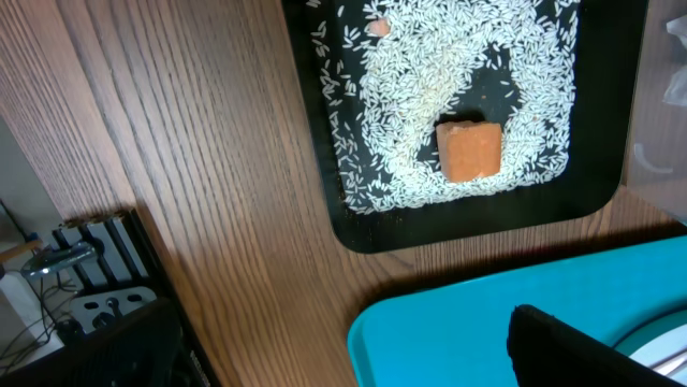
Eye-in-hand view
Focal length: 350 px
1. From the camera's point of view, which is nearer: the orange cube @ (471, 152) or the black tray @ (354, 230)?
orange cube
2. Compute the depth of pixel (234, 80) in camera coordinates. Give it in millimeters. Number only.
225
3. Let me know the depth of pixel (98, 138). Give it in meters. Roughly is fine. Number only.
0.24
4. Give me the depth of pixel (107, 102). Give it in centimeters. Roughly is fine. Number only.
23
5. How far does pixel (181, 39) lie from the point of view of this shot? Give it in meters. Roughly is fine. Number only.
0.21
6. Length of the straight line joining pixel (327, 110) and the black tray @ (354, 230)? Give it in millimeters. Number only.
91
